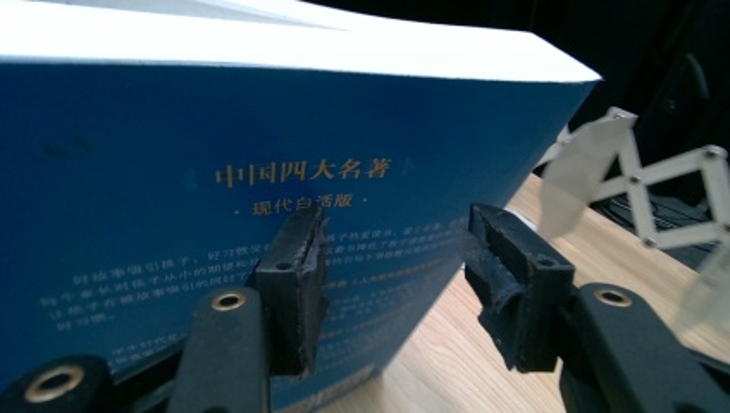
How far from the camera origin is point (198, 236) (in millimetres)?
107

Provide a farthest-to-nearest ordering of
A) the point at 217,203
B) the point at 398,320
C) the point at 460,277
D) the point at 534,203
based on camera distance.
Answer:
the point at 534,203 > the point at 460,277 > the point at 398,320 > the point at 217,203

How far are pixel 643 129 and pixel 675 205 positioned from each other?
37.0 cm

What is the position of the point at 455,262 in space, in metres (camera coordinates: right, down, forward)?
(0.046, 0.028, 0.188)

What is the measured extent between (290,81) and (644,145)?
151.4 cm

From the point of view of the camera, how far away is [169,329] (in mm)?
112

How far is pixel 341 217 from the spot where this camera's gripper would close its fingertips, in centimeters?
2.1

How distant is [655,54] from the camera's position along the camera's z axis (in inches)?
45.34

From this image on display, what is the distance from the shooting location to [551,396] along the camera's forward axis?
272 mm

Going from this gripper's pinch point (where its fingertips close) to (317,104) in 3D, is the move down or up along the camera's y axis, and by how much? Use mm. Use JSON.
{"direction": "up", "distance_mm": 32}

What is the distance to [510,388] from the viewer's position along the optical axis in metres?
0.28

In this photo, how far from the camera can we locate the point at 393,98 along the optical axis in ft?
0.33

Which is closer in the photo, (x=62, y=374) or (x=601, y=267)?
(x=62, y=374)

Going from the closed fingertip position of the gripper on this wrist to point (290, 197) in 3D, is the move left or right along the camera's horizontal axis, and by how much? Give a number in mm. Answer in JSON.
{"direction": "left", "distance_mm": 29}

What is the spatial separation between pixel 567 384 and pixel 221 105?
9.0cm

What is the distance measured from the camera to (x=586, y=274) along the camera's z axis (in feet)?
1.26

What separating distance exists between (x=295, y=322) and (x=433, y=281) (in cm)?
13.3

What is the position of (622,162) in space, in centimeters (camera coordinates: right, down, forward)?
(24.3, -4.1, 35.0)

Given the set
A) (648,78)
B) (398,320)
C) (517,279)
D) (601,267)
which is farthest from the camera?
(648,78)

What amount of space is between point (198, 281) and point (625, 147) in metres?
0.38

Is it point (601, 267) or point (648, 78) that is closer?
point (601, 267)

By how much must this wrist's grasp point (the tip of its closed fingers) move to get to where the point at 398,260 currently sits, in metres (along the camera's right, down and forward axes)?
(0.006, 0.017, 0.048)

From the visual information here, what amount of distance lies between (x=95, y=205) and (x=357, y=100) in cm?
6.8

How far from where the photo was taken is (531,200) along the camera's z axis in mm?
494

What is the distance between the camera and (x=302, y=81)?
0.09m

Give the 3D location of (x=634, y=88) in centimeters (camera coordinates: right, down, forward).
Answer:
(89.0, -38.8, 122.4)

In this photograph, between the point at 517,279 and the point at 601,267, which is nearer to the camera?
the point at 517,279
